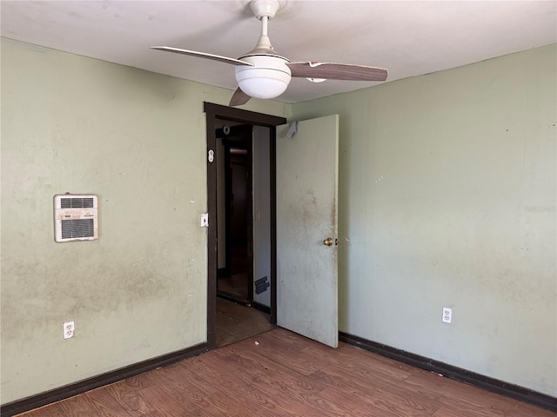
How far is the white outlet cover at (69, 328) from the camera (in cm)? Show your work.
Opposite edges: (69, 321), (69, 338)
Real size ~ 11.2 cm
Size in pixels = 338 - 321 = 17 px
Focal length ~ 370 px
Distance from the camera = focal length * real size / size in pixels = 370 * 11.2 / 17 = 243.8 cm
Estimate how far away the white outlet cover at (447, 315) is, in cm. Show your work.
Opposite edges: (447, 307), (446, 323)
Real size ~ 11.8 cm
Size in pixels = sqrt((447 - 446)**2 + (323 - 307)**2) = 16 px
Distance from the camera = focal length * real size / size in pixels = 370 * 11.8 / 16 = 272.9 cm
